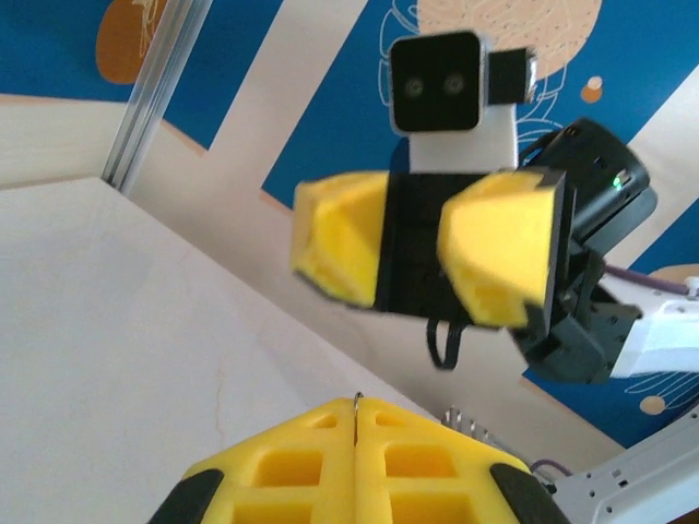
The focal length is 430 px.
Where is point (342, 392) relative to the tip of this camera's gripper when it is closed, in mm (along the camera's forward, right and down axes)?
(526, -13, 155)

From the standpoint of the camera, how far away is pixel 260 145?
706 mm

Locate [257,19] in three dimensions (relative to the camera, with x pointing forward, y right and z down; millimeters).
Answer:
(649, -142, -369)

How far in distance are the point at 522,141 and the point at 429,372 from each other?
40.9 cm

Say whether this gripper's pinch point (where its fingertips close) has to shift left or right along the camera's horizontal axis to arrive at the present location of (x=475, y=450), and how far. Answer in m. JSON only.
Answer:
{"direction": "right", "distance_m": 0.019}

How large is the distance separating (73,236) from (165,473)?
0.35 m

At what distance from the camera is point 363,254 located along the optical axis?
0.17 m

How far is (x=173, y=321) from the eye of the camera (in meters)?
0.55

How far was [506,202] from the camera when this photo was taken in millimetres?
118

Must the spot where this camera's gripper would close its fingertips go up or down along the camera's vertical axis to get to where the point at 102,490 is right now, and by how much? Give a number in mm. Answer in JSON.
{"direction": "down", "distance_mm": 152}

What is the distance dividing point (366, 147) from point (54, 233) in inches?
17.63

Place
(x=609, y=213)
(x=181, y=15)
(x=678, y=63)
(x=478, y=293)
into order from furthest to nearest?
(x=181, y=15), (x=678, y=63), (x=609, y=213), (x=478, y=293)

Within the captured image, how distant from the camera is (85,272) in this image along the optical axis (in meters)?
0.53

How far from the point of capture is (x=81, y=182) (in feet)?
2.20

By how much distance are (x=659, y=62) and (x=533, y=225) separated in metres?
0.61

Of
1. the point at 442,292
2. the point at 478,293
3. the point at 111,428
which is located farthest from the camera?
the point at 111,428

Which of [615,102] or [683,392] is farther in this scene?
[683,392]

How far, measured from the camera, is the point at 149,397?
0.44 m

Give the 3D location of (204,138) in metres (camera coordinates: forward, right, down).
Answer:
(0.721, -0.245, -0.208)

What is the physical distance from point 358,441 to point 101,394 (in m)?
0.43

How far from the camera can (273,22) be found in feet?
2.12

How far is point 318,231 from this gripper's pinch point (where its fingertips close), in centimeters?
6.4

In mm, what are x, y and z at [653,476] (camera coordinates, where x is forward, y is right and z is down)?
(376, 268, 190)

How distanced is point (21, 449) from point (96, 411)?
0.212 feet

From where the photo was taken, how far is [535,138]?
614 millimetres

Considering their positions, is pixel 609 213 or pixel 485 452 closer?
pixel 485 452

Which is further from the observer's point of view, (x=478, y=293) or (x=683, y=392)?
(x=683, y=392)
